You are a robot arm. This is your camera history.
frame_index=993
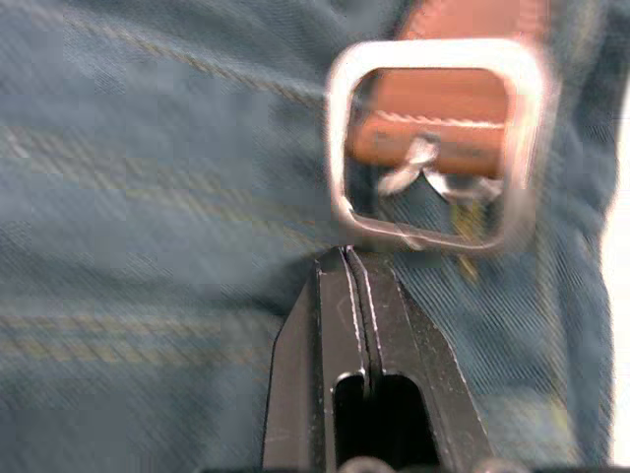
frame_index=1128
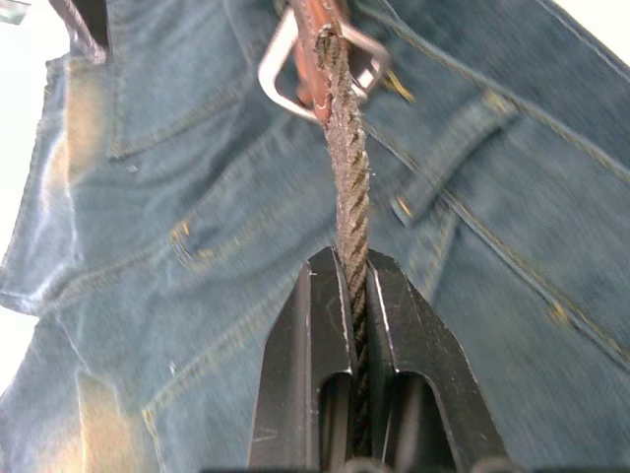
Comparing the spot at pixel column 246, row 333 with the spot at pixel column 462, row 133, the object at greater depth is the spot at pixel column 246, row 333.
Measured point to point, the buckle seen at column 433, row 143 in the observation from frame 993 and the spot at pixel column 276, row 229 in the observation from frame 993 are 41 millimetres apart.
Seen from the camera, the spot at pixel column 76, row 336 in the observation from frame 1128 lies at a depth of 265 millimetres.
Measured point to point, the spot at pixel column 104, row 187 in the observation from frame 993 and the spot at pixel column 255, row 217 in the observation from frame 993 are 34 millimetres apart.
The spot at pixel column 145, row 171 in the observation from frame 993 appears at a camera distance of 89 millimetres.
